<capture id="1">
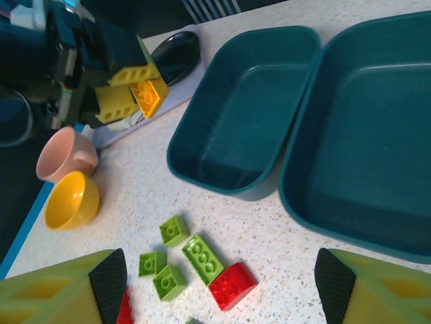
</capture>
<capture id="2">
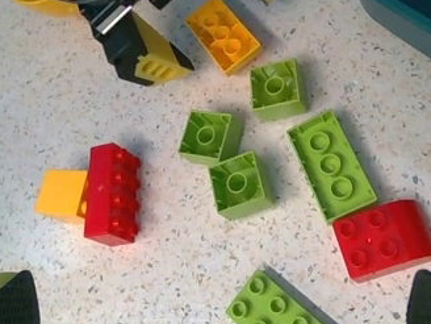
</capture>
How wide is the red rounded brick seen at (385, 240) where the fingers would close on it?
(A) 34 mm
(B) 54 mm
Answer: (A)
